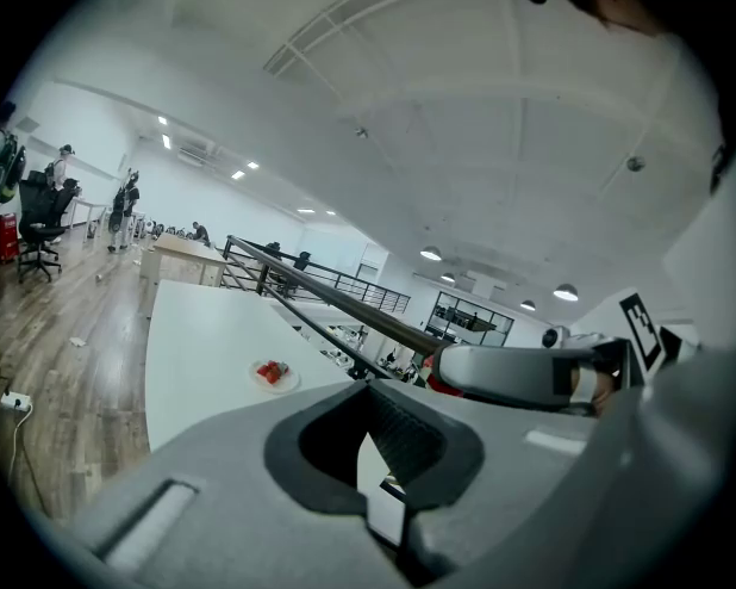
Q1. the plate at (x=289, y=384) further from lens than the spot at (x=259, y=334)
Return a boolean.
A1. false

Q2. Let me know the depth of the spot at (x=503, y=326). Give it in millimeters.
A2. Maybe 6162 mm.

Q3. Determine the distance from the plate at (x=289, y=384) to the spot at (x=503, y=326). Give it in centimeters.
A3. I get 806.5 cm.

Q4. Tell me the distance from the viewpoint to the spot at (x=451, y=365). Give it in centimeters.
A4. Depth: 8.9 cm.

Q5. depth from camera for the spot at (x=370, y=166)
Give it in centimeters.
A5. Close to 326.2 cm.

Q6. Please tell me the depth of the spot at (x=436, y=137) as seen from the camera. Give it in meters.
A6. 2.301 m, roughly.

